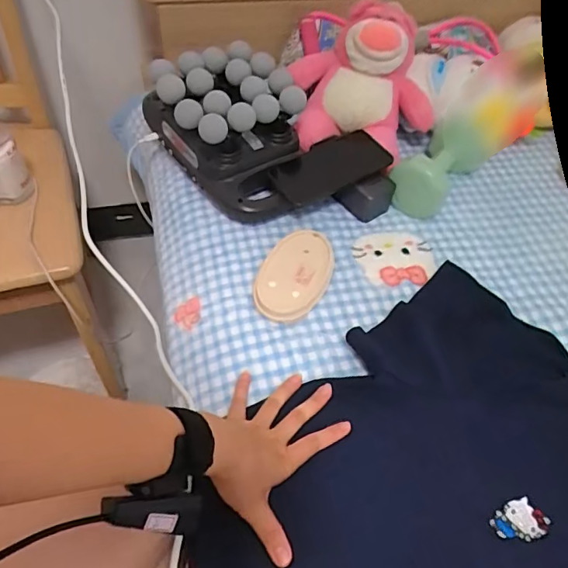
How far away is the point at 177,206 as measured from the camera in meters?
0.682

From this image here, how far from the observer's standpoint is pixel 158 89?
671mm

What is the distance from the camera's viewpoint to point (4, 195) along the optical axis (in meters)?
0.737

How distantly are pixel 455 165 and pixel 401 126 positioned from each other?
0.109m

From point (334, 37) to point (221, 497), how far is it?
0.691 meters

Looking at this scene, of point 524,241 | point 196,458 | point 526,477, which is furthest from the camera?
point 524,241

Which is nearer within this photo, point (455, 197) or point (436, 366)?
point (436, 366)

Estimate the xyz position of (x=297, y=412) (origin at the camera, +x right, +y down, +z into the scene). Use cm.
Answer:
(1.3, 12.7, 49.6)

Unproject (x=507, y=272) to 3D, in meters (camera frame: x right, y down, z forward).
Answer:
(0.286, -0.014, 0.644)

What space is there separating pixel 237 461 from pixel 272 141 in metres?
0.418

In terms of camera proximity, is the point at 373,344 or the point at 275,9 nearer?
the point at 373,344

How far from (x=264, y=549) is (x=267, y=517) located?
0.085 ft

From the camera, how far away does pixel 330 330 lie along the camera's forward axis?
0.572 m

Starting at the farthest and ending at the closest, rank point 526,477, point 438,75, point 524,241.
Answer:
point 438,75 → point 524,241 → point 526,477

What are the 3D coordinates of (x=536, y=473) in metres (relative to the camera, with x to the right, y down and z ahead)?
(0.242, 0.182, 0.481)

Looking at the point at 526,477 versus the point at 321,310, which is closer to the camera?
the point at 526,477

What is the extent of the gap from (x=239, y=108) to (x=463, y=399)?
0.420 m

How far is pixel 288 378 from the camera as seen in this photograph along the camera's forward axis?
0.532 meters

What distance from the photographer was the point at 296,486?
1.505 feet

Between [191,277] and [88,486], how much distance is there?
318mm

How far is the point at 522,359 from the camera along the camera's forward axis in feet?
1.740

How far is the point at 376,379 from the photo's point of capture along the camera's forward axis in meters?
0.518

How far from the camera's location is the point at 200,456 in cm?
36.9
